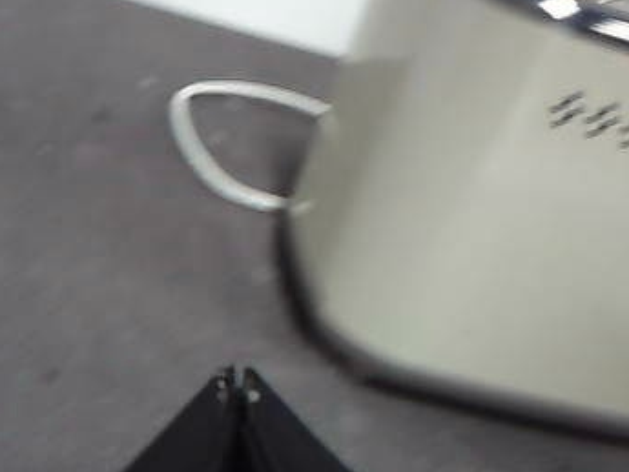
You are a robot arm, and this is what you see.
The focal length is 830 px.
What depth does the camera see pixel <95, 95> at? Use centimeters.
53.1 centimeters
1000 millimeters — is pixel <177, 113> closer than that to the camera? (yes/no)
Yes
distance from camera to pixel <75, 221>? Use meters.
0.399 meters
